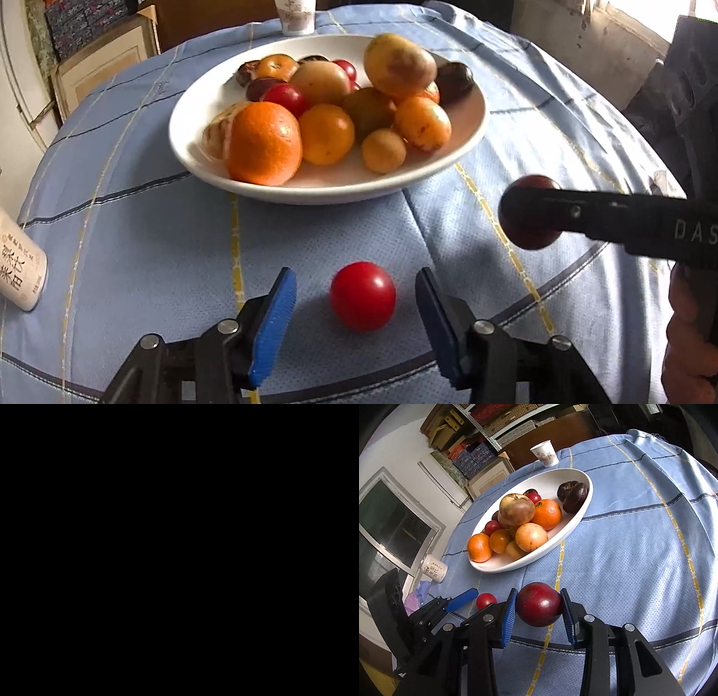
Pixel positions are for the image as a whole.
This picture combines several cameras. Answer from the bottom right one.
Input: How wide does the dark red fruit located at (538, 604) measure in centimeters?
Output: 3.9
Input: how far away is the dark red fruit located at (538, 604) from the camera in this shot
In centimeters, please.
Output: 10.2
